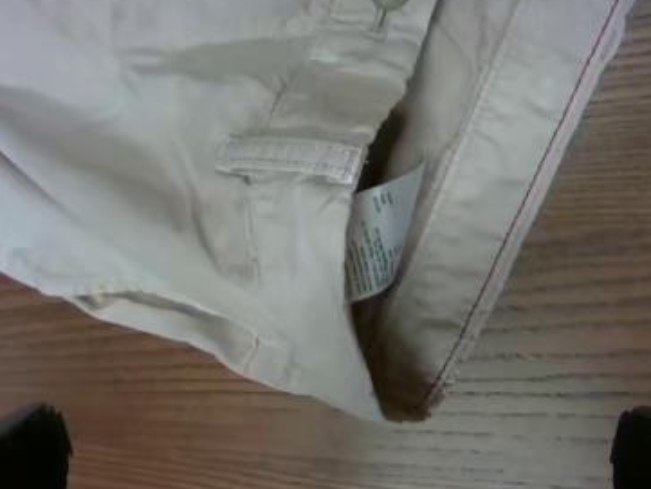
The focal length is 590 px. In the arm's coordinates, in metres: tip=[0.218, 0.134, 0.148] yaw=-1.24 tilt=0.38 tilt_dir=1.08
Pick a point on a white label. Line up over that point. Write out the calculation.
White label: at (383, 204)
Where the gripper would land: (439, 251)
Gap right in the image ≈ -0.016 m
Gap up in the image ≈ 0.024 m
Image right, in the arm's axes = (cos(yaw), sin(yaw)) = (cos(-1.24), sin(-1.24)) = (0.325, -0.946)
Image up, in the arm's axes = (-sin(yaw), cos(yaw)) = (0.946, 0.325)
Move = gap right * image right + gap up * image up = -0.016 * (0.325, -0.946) + 0.024 * (0.946, 0.325) = (0.018, 0.023) m
Goal = tip + move = (0.218, 0.134) + (0.018, 0.023) = (0.236, 0.157) m
Length of the move = sqrt(0.018^2 + 0.023^2) = 0.029 m
Already lined up (within 0.02 m)? 0.029 >= 0.02, so no
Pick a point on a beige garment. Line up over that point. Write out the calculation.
Beige garment: at (89, 82)
Where the gripper would land: (439, 251)
Gap right in the image ≈ -0.172 m
Gap up in the image ≈ 0.073 m
Image right, in the arm's axes = (cos(yaw), sin(yaw)) = (cos(-1.24), sin(-1.24)) = (0.325, -0.946)
Image up, in the arm's axes = (-sin(yaw), cos(yaw)) = (0.946, 0.325)
Move = gap right * image right + gap up * image up = -0.172 * (0.325, -0.946) + 0.073 * (0.946, 0.325) = (0.013, 0.186) m
Goal = tip + move = (0.218, 0.134) + (0.013, 0.186) = (0.231, 0.320) m
Length of the move = sqrt(0.013^2 + 0.186^2) = 0.186 m
Already lined up (within 0.02 m)? 0.186 >= 0.02, so no
